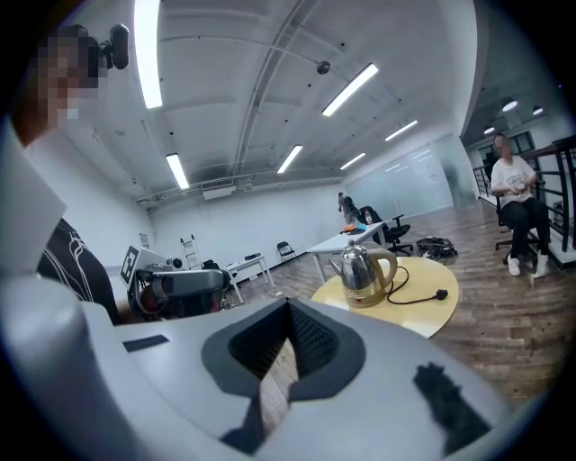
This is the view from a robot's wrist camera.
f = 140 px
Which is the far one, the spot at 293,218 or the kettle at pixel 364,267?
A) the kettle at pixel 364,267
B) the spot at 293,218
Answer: B)
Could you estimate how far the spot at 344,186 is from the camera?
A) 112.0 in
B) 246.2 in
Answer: B)
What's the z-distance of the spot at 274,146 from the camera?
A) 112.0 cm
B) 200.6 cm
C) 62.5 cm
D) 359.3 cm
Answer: D)
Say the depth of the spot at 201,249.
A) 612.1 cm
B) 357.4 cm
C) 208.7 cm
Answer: B)
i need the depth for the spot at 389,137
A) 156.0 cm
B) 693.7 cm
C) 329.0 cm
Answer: C)
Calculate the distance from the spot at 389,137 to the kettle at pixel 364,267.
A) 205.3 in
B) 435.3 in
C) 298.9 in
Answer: A)
